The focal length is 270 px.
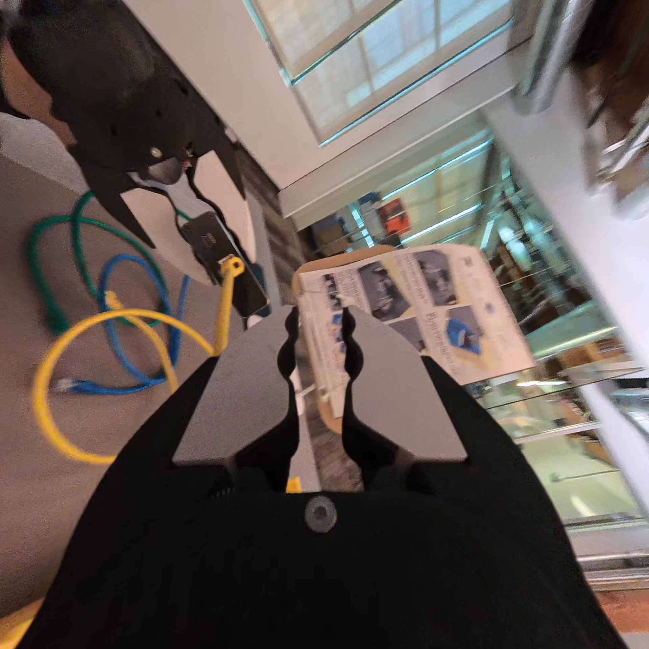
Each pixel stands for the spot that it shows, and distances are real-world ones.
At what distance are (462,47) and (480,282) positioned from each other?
11.660ft

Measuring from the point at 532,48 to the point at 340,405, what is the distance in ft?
11.346

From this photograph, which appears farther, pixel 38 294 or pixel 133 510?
pixel 38 294

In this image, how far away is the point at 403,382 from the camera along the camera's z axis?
84 millimetres

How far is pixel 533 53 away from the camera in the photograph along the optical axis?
2270 mm

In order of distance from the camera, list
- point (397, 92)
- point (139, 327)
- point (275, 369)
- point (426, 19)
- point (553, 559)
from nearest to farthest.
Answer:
point (553, 559)
point (275, 369)
point (139, 327)
point (426, 19)
point (397, 92)

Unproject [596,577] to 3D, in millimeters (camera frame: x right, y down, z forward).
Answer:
(3063, 2846, 3066)

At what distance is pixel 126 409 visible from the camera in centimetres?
30.7

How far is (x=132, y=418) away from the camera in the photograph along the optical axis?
30.9cm

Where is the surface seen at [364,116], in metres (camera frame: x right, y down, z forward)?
(0.440, -2.288, 2.990)

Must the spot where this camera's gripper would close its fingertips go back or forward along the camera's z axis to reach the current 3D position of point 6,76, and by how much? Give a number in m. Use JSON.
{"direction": "forward", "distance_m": 0.040}

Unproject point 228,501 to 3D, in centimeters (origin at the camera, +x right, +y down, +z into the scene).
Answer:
(-1.8, 3.4, 5.2)

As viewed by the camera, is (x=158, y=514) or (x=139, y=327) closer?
(x=158, y=514)

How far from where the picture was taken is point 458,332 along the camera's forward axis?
50.2cm

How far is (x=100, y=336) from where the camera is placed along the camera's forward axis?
0.310 metres

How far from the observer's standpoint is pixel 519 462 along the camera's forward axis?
0.063 meters

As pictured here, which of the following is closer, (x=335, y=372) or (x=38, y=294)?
(x=38, y=294)

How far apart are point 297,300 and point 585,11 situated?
3252mm

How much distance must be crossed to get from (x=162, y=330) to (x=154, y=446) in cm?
37.0

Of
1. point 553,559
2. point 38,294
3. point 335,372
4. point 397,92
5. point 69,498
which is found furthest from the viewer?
point 397,92

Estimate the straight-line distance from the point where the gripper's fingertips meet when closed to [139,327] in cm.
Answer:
31.9

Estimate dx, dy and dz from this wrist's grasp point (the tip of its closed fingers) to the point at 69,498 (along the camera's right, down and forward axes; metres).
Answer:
(-0.223, 0.159, 0.094)

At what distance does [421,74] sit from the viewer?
9.286 ft

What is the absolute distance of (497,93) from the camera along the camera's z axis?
106.53 inches

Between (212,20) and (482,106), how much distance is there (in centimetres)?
263.3

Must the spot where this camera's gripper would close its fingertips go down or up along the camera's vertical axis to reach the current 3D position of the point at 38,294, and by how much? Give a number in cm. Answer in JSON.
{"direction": "up", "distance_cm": 2.3}

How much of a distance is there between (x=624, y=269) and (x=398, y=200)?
258.7 centimetres
